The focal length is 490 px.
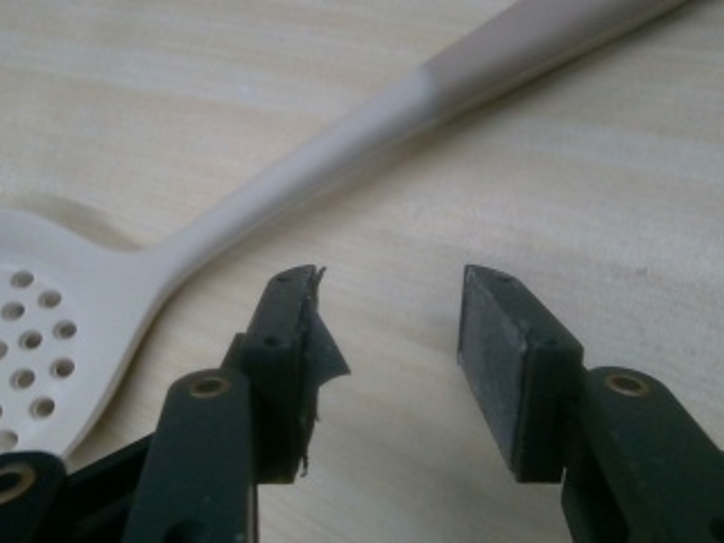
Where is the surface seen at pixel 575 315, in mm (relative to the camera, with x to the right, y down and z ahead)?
(51, 11, 119)

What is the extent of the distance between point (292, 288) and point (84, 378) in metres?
0.096

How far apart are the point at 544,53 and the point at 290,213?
7.9 centimetres

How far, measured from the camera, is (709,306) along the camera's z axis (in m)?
0.110

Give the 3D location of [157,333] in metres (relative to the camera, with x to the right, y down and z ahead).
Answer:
(-0.064, 0.019, 0.150)

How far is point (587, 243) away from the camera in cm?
11.9

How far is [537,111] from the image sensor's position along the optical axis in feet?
0.431

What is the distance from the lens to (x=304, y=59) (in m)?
0.151

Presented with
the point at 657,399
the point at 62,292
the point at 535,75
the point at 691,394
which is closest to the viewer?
the point at 657,399

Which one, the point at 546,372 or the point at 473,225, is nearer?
the point at 546,372

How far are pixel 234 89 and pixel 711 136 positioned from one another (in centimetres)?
13.2

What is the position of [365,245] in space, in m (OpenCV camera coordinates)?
(0.001, -0.007, 0.134)

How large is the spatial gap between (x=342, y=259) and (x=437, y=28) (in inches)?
2.78

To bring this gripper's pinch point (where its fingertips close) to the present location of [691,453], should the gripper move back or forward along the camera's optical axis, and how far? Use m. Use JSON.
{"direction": "back", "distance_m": 0.053}

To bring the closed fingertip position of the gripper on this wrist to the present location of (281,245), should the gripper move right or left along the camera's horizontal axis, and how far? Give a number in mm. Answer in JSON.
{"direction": "left", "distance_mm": 29}

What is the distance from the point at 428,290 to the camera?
0.417ft

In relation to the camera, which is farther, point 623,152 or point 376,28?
point 376,28

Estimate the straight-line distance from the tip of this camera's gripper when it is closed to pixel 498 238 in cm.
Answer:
3.6

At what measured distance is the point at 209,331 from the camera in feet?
0.468

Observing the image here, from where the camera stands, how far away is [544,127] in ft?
0.420

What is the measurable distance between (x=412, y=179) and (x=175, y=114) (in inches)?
3.36

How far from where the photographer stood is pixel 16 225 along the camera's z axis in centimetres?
16.2

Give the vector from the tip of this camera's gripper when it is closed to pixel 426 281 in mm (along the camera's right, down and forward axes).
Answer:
(12, -6, 15)

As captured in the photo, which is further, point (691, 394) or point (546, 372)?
point (691, 394)

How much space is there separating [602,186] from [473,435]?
0.068m

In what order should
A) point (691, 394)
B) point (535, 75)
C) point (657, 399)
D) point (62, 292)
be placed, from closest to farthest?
point (657, 399) < point (691, 394) < point (535, 75) < point (62, 292)

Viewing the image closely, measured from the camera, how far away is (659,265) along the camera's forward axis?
114mm
